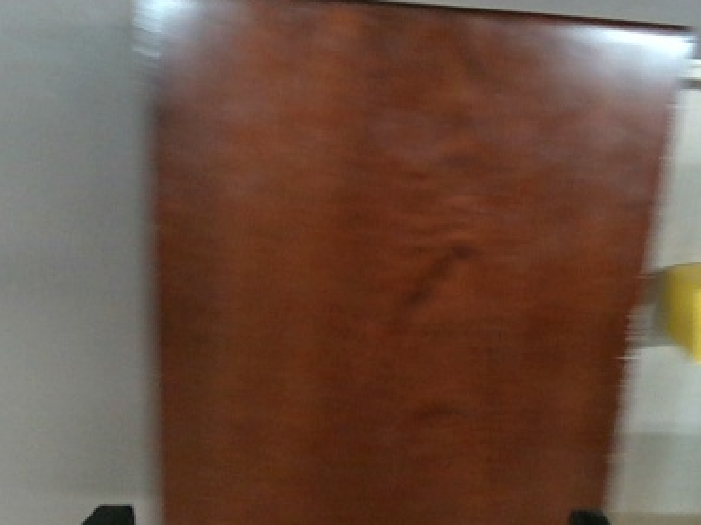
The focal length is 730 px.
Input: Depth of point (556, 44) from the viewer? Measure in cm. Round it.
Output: 34 cm
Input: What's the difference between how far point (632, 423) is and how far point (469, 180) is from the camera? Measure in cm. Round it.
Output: 14 cm
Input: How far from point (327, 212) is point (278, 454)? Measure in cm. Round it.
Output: 14 cm
